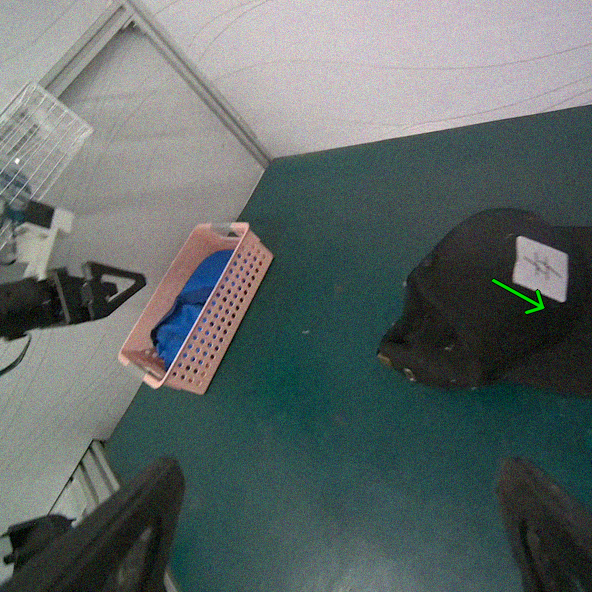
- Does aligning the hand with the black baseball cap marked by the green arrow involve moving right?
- yes
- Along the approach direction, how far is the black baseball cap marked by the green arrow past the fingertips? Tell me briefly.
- Looks like 19.1 cm.
